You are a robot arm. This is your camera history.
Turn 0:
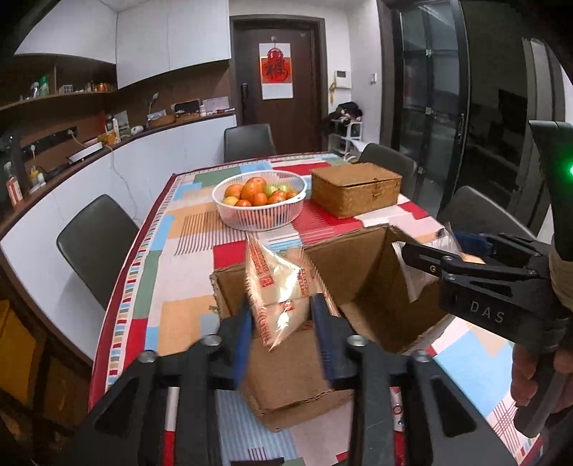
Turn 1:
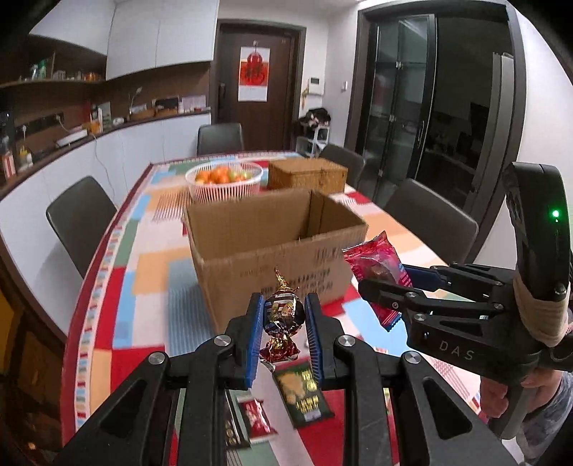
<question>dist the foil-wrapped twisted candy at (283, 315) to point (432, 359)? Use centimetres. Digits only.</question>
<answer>33.9</answer>
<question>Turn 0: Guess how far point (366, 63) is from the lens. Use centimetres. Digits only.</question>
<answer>149.5</answer>
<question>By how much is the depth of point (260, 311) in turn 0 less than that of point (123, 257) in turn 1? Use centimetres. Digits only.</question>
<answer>31.0</answer>
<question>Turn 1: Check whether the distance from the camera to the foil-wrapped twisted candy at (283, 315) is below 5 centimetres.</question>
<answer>nope</answer>
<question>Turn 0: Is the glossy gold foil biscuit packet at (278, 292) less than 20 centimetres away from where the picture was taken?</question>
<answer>yep</answer>
